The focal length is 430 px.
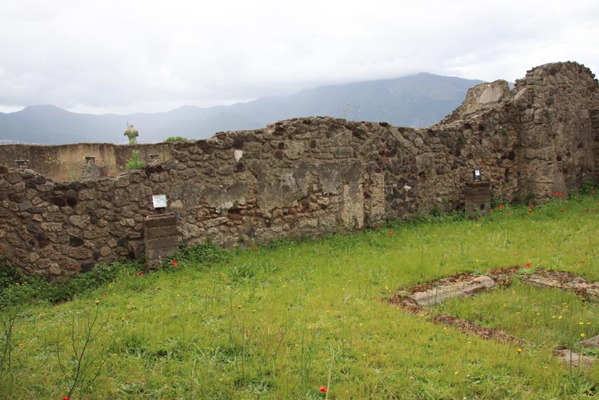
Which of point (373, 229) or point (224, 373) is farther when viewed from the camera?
point (373, 229)

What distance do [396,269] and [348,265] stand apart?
66 cm

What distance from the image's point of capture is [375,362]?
3.20 m

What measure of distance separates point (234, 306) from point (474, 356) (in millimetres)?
2241

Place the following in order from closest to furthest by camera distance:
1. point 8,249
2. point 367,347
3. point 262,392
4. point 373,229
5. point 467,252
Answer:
point 262,392, point 367,347, point 8,249, point 467,252, point 373,229

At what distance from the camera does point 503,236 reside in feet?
23.2

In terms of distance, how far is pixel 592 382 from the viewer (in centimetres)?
288

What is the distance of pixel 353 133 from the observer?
7.89 meters

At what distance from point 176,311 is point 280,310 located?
1021 mm

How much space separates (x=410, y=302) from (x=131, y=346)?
9.00 feet

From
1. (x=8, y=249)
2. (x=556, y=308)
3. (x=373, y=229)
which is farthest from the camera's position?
(x=373, y=229)

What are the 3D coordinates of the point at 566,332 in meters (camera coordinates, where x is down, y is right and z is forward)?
(1.12, 2.26, 3.68)

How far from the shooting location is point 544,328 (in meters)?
3.82

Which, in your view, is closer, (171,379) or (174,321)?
(171,379)

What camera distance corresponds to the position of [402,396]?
278 centimetres

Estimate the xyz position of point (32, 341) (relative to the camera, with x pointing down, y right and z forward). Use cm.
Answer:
(114, -215, 350)

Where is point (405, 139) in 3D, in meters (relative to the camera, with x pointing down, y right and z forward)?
(-1.19, 2.08, 8.52)

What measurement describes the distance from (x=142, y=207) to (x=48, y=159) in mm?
12932

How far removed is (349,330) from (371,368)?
64 cm

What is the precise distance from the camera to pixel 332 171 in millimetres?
7594

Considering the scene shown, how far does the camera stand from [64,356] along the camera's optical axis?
10.5 ft

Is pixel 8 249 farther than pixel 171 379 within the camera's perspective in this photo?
Yes

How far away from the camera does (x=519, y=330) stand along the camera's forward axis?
3836mm
